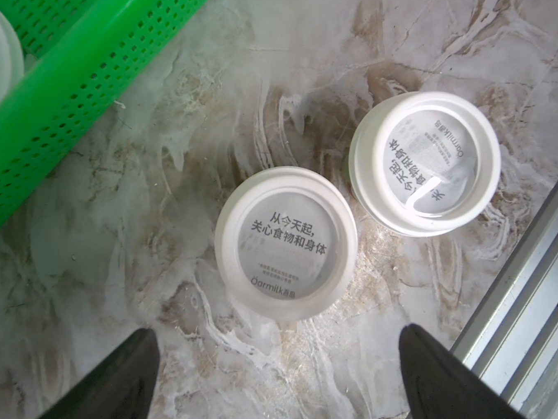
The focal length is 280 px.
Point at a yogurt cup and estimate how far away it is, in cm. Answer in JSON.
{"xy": [286, 228], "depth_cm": 13.7}
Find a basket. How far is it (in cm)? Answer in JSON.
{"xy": [115, 20], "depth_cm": 10.7}
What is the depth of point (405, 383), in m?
0.090
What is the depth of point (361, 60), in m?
0.212
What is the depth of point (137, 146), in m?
0.201
